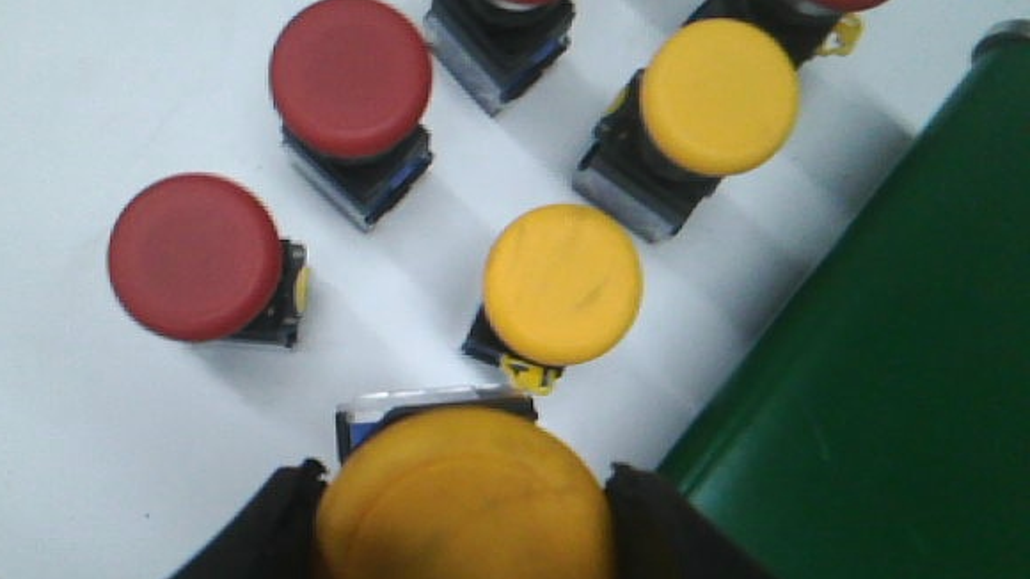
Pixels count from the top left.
### Does the red button @ x=196, y=251 measure less than 8 cm from side to side? Return a boolean.
true

### Along the viewing direction, how far away is the red button @ x=196, y=251? (in cm) Just the number.
19.9

